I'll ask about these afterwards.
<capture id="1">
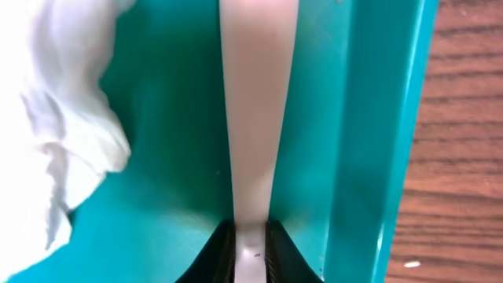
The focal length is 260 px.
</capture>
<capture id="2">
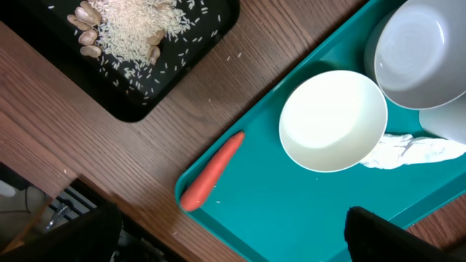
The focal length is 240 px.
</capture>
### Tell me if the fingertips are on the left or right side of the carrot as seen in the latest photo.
Right.

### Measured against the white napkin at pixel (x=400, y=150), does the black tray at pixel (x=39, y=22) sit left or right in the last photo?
Left.

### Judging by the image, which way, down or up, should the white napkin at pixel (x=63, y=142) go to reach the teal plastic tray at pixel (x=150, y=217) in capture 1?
Down.

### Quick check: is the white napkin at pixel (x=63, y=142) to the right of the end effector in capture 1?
Nope.

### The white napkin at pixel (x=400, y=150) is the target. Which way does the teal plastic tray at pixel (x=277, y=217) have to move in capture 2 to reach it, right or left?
Right.

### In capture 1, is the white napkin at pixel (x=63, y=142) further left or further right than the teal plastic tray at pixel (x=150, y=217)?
Left.

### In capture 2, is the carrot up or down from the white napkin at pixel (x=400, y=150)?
Down.

